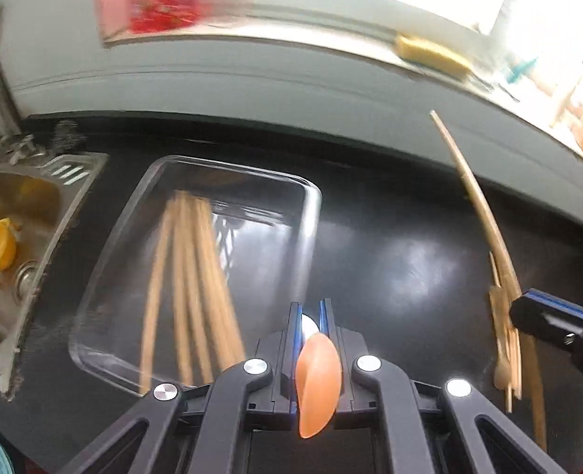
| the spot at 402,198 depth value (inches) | 15.8 |
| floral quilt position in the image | No floral quilt in view |
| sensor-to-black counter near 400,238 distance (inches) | 14.3 |
